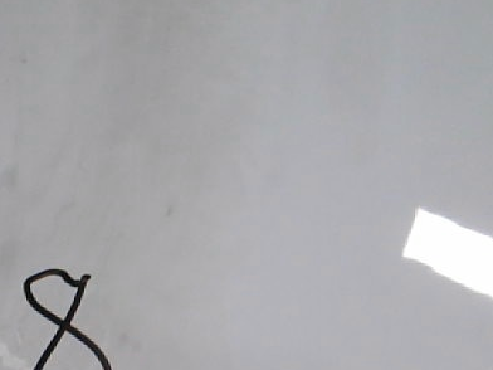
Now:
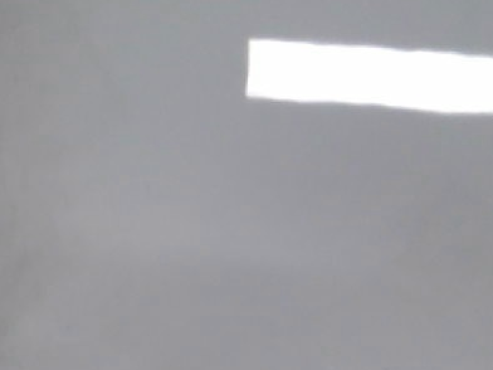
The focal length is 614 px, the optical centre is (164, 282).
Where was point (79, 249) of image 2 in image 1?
out of view
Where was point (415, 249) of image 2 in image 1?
out of view
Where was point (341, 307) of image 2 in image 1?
out of view
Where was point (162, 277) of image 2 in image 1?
out of view
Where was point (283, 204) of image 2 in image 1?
out of view
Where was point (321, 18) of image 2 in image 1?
out of view
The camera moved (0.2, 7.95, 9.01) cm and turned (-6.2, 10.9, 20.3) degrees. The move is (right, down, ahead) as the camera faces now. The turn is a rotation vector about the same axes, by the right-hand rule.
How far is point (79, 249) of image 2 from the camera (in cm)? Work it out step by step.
In image 1: out of view, so can't triangulate
Estimated depth: about 20.6 cm
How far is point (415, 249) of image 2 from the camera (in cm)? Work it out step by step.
In image 1: out of view, so can't triangulate
Estimated depth: about 18.4 cm
